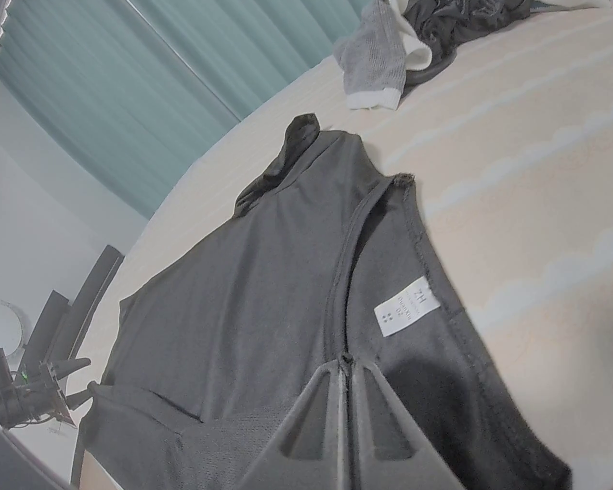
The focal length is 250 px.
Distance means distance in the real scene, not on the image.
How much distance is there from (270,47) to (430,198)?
1.59 meters

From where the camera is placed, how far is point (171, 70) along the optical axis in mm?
1343

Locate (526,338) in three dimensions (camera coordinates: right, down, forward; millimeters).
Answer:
(87, 39, 75)

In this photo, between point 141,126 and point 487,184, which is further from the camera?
point 141,126

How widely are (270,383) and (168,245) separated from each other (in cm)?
51.5

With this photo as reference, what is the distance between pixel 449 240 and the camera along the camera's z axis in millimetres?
125

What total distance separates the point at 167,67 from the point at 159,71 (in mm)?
73

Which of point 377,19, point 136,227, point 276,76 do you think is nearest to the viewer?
point 377,19

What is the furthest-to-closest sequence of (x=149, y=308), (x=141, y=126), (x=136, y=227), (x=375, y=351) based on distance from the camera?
(x=136, y=227) → (x=141, y=126) → (x=149, y=308) → (x=375, y=351)

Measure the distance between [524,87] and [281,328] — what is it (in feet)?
0.92

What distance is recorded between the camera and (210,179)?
692mm

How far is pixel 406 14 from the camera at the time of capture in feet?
0.78

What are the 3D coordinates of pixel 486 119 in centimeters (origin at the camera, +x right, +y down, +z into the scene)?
(14.0, -10.0, 15.2)

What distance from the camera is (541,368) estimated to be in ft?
0.21

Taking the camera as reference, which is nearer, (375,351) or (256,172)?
(375,351)

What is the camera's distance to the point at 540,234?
0.09 metres

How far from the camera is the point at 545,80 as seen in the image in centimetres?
12.7

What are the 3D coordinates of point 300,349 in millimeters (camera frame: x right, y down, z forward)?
(-5, 65, 150)

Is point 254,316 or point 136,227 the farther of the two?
point 136,227

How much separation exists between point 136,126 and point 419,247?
2.29 meters

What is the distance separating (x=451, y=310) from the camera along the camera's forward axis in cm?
10.2

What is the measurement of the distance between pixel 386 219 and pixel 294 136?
0.743 feet

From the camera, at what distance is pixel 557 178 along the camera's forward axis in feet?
0.31
